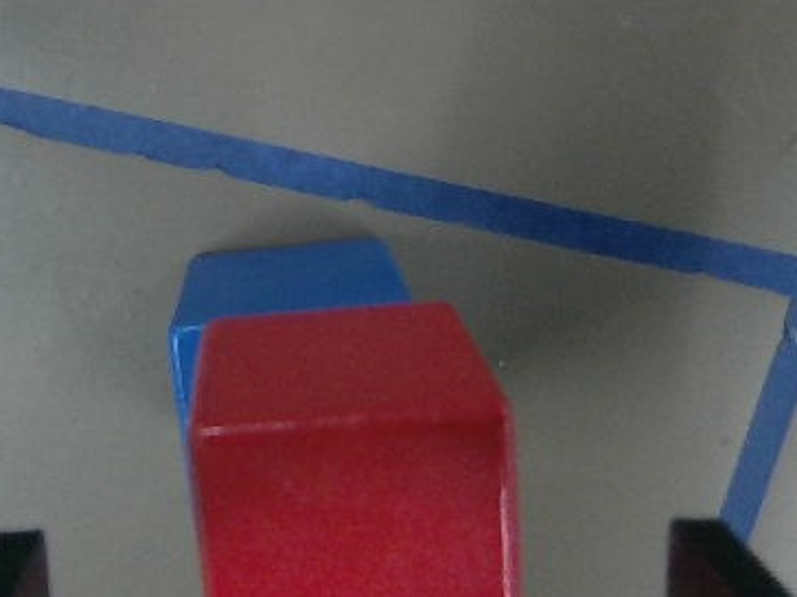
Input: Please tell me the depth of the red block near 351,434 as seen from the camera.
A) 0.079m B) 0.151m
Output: B
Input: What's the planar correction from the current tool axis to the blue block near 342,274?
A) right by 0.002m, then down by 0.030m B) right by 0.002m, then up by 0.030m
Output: B
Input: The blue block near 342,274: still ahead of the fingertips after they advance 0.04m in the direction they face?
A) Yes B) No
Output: A
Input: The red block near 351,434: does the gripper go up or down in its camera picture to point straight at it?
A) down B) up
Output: B
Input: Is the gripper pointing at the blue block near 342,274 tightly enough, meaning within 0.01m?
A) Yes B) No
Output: B
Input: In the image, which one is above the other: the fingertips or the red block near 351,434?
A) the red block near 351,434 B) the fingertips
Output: A
